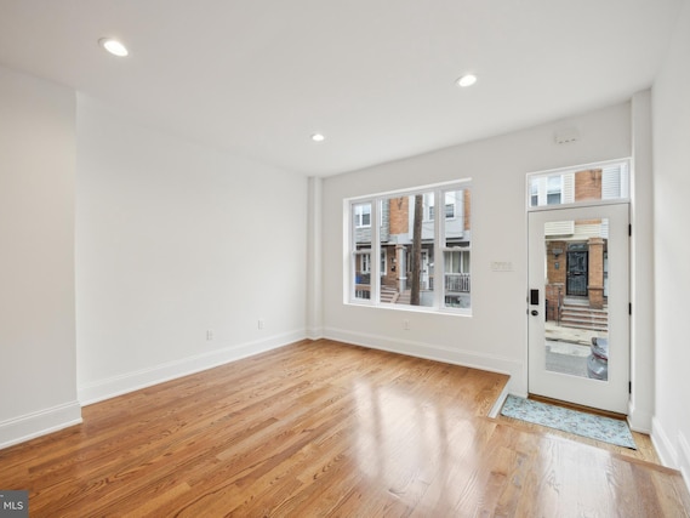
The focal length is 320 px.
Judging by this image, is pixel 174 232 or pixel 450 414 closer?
pixel 450 414

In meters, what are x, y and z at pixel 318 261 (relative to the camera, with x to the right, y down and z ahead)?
(-0.48, 0.04, 5.47)

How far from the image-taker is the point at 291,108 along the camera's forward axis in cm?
301

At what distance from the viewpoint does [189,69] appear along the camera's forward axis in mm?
2374

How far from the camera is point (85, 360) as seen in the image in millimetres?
2884

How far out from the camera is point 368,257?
17.3 feet

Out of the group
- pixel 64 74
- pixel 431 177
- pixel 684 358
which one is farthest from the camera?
pixel 431 177

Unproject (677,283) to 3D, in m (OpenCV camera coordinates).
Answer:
(2.15, 0.16, 2.14)

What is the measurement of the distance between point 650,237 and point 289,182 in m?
4.31

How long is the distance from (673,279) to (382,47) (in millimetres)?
2518

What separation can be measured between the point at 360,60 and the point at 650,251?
2852 mm

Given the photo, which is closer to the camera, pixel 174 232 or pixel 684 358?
pixel 684 358

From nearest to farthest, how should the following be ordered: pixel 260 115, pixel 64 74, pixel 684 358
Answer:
pixel 684 358, pixel 64 74, pixel 260 115

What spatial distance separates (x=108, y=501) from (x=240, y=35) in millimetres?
2916

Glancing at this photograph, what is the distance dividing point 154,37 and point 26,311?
2.24 meters

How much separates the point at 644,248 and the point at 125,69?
446cm

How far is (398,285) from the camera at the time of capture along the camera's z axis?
4.99 meters

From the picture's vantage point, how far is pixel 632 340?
9.77 feet

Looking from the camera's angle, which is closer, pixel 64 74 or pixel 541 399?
pixel 64 74

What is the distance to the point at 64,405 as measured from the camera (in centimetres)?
250

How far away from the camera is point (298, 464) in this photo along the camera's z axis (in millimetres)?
2096

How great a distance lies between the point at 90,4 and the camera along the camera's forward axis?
1741 millimetres

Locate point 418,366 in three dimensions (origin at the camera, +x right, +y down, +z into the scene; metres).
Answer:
(0.92, 1.36, 4.02)
